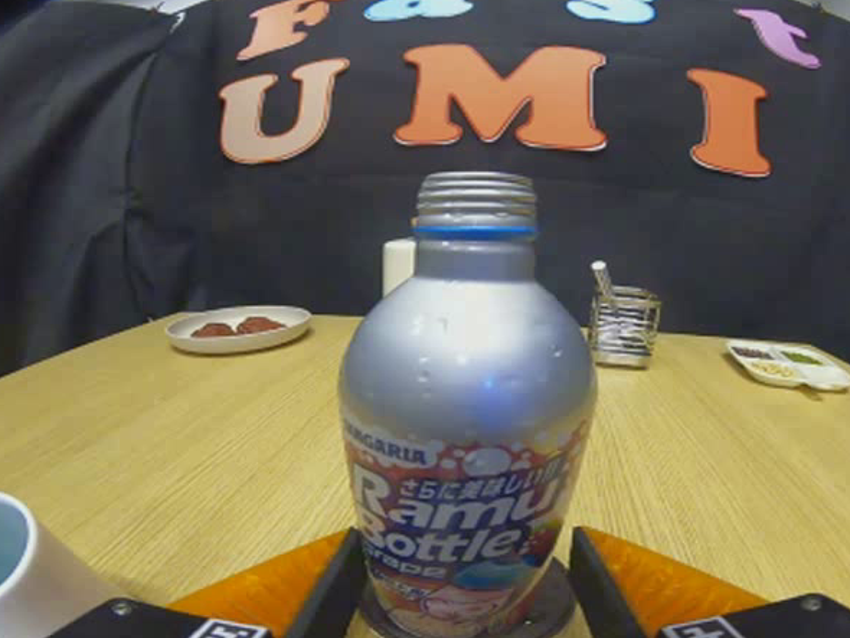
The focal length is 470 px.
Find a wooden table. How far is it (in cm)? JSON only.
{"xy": [819, 488], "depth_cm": 24.4}
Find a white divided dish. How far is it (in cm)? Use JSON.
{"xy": [791, 366], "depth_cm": 44.8}
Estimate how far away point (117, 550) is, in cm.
18.7
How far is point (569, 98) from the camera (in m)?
0.60
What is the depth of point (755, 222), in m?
0.62
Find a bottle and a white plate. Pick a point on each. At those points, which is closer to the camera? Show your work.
Bottle: at (467, 445), depth: about 9.6 cm
White plate: at (239, 330), depth: about 57.2 cm
Depths: 9.6 < 57.2
Closer to the camera: bottle
